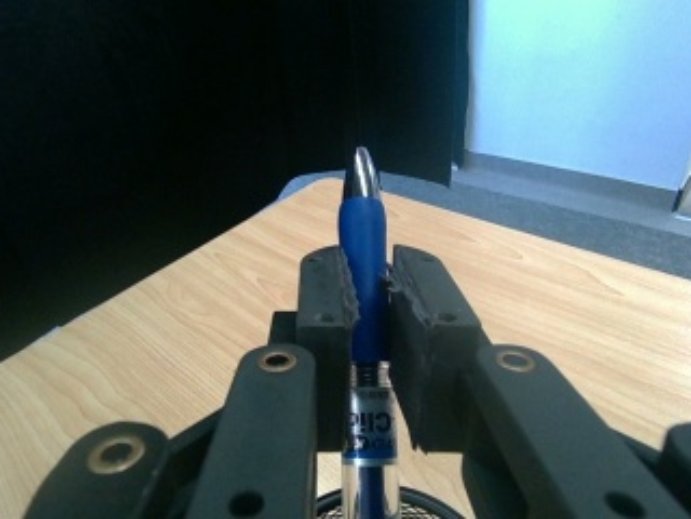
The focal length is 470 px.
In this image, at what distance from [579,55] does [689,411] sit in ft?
4.88

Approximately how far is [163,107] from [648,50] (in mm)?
1350

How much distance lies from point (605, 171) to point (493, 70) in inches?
20.47

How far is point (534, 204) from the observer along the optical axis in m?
1.71

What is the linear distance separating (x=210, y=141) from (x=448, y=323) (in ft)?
4.05

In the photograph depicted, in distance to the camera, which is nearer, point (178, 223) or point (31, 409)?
point (31, 409)

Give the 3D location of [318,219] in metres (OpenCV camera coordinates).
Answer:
(-0.031, -0.046, 0.538)

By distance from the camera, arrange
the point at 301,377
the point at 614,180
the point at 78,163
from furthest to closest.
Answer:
the point at 614,180 > the point at 78,163 > the point at 301,377

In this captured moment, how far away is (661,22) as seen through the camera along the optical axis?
1318mm

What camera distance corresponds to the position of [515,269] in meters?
0.43

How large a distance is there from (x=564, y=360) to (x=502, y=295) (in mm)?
78

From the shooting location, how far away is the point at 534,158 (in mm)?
1748

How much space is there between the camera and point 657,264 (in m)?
1.36

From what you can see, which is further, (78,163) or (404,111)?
(404,111)

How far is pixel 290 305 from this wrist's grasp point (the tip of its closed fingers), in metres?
0.31

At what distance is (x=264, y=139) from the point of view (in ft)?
4.39

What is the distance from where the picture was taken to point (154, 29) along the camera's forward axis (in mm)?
1021

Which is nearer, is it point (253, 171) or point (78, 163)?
point (78, 163)

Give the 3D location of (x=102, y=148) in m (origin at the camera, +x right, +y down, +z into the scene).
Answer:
(-0.535, -0.245, 1.010)

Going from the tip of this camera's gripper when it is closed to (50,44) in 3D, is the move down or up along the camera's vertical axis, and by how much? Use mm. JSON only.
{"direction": "up", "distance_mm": 425}

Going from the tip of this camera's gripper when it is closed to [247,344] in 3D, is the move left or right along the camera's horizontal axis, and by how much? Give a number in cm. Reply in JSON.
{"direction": "left", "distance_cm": 8.5}

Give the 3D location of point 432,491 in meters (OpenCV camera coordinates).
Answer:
(0.050, 0.133, 0.269)

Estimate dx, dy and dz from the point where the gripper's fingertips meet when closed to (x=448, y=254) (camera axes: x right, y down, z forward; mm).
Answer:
(94, -12, 344)

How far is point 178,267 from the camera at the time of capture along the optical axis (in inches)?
19.39

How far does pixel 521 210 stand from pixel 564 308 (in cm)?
139.3

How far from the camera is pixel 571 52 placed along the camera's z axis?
1.49m

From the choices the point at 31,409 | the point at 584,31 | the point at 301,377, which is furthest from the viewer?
the point at 584,31
